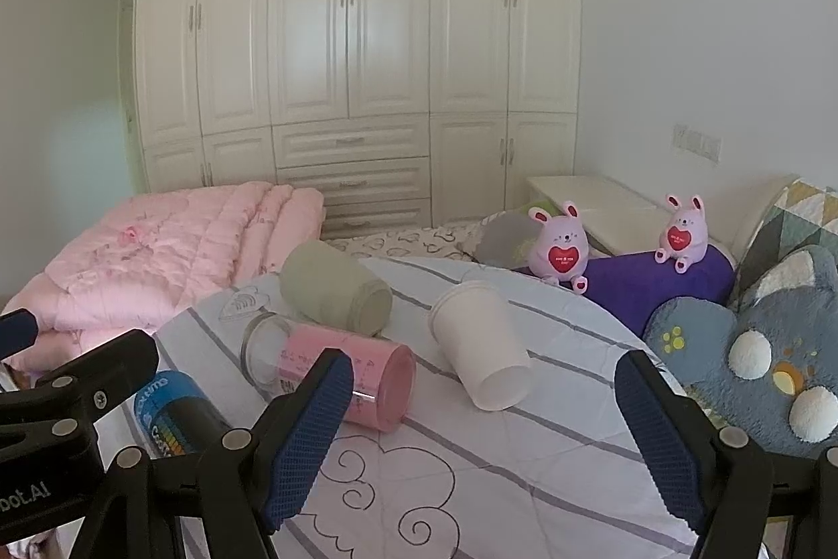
- For a person standing where the camera is and facing the same way, which hand, left or right, is farther from the grey plush toy?
[a] left
[b] right
- [a]
- To focus on the grey plush toy instead of the white cup, should a photographer set the lens farther or nearer?
[a] farther
[b] nearer
- [a]
- Which horizontal direction in the camera image points from the white cup toward the grey plush toy: right or left?
[a] right
[b] left
- [a]
- Were the two exactly the same model, which would appear bigger in this gripper's view, the white cup or the grey plush toy?
[a] the grey plush toy
[b] the white cup
- [b]
